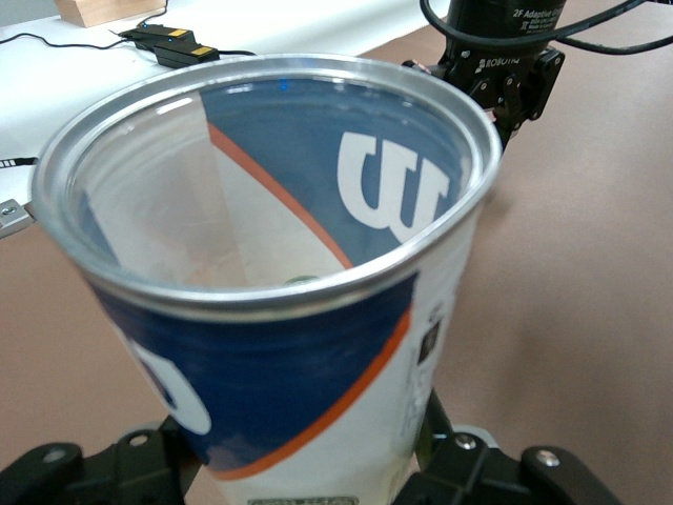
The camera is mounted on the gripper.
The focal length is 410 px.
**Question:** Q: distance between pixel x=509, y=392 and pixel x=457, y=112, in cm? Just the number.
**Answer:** 20.6

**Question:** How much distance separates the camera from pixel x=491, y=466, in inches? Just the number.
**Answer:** 4.0

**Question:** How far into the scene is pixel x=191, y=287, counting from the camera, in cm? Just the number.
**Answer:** 6.1

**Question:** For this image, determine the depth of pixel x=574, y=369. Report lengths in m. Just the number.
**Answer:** 0.259

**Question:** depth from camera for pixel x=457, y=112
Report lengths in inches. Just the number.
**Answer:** 3.9

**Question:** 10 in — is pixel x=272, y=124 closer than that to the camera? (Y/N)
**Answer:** Y

